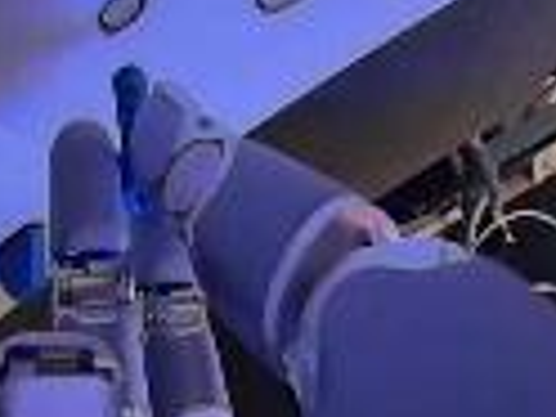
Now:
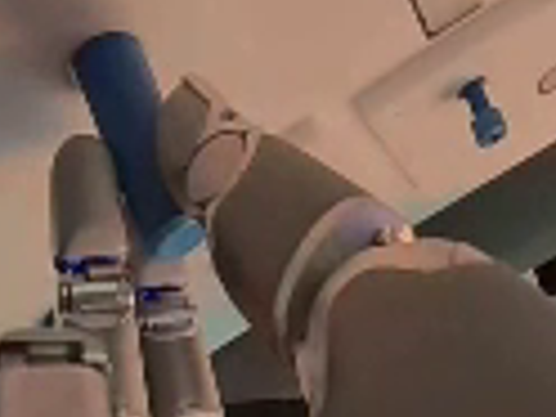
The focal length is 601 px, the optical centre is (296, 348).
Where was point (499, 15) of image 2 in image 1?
out of view
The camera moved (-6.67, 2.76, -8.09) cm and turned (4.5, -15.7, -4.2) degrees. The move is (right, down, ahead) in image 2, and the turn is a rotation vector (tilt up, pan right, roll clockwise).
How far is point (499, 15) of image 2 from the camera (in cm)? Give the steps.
In image 1: out of view, so can't triangulate
Depth ≈ 18.9 cm
